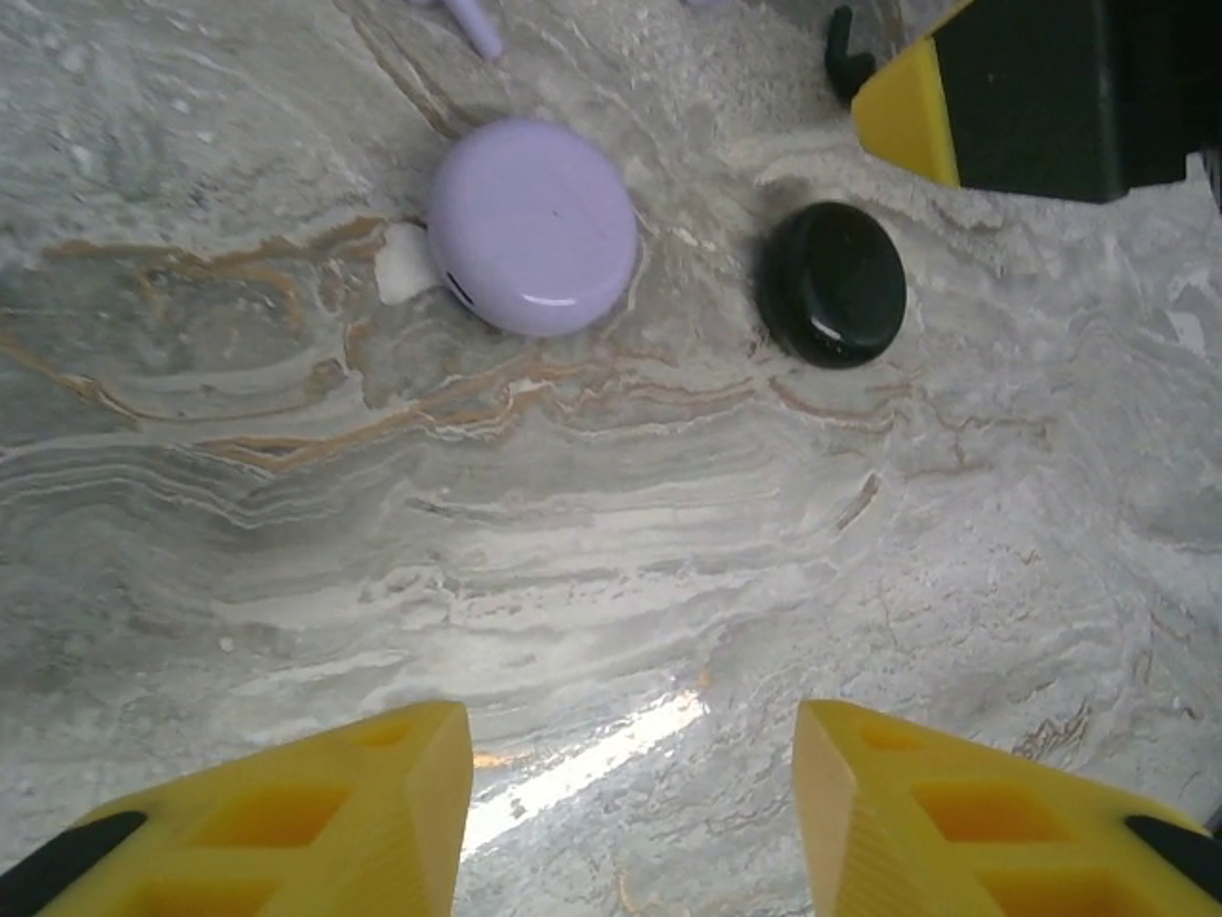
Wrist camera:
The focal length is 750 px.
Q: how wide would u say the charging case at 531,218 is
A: 1.9 inches.
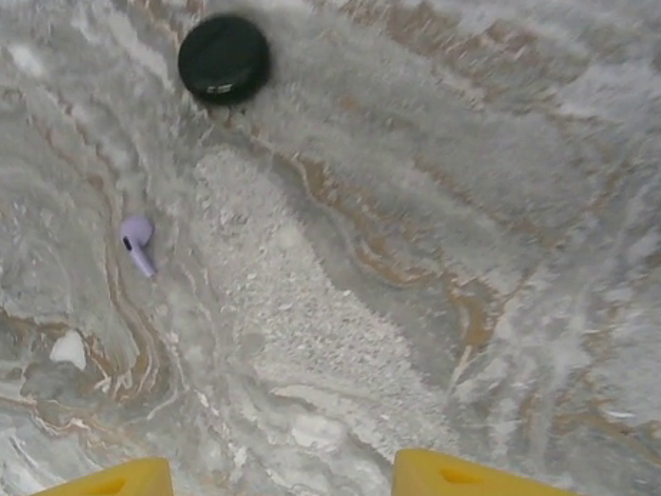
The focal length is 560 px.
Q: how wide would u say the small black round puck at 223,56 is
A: 1.9 inches.
